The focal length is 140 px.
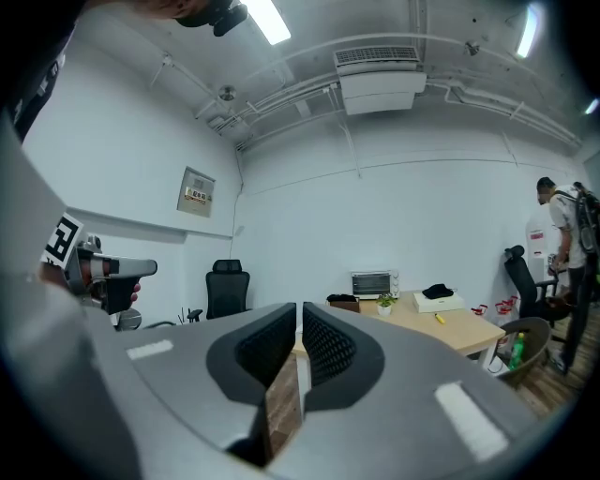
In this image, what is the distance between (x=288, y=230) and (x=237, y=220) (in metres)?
0.812

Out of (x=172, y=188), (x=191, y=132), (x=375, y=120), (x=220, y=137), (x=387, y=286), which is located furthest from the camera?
(x=220, y=137)

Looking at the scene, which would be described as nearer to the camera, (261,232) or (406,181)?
(406,181)

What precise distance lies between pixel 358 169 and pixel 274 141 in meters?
1.423

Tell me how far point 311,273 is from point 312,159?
141.2 centimetres

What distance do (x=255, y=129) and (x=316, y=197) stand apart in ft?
5.014

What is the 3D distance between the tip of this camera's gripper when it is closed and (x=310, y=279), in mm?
1497

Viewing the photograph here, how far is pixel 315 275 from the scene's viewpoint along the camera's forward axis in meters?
1.519

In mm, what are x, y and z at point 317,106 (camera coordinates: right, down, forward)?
(248, -1939, 1690)

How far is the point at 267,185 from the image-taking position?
192.9cm

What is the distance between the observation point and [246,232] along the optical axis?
1.970 m

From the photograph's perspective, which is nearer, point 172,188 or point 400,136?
point 172,188

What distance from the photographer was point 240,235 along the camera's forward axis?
2002 mm

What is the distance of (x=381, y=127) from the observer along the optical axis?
1.414m

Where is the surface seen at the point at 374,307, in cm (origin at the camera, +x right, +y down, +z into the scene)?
(53.2, 52.6, 89.3)

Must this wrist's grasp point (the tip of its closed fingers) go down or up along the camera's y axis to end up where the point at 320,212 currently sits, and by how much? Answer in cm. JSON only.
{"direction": "up", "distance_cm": 31.5}

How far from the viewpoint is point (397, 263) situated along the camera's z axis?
4.005ft

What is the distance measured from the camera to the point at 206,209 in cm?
158.2

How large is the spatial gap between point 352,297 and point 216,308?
4.612ft

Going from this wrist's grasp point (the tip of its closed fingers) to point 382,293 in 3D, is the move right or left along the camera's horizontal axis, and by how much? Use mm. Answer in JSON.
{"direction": "right", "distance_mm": 676}

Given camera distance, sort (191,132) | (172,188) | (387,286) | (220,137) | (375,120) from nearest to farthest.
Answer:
(387,286) → (172,188) → (191,132) → (375,120) → (220,137)

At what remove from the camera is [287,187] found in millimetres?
1801

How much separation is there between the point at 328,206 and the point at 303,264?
0.716 meters

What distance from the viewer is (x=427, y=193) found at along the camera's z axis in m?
1.160

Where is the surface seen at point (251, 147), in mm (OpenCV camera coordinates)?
(-831, -1486, 2111)

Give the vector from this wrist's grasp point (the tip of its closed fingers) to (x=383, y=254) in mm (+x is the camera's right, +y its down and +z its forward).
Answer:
(830, 138, 1176)

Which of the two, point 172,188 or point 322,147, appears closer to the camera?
point 172,188
